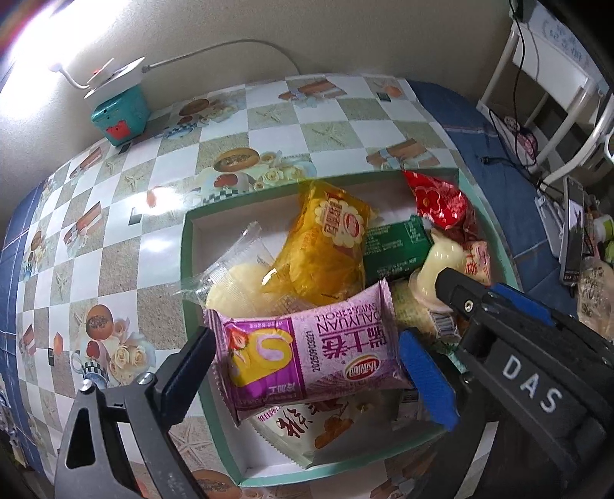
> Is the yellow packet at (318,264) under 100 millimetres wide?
yep
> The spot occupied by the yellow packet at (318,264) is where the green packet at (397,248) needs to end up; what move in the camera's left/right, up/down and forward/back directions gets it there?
65 millimetres left, then 12 millimetres down, then 43 millimetres back
